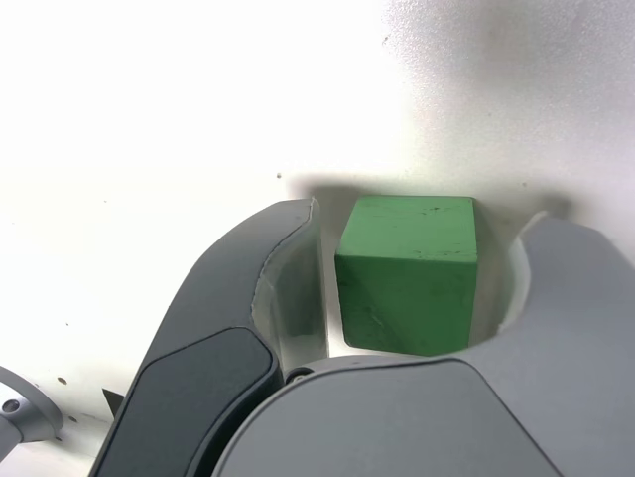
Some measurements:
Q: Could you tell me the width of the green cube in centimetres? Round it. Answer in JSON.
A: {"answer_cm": 4}
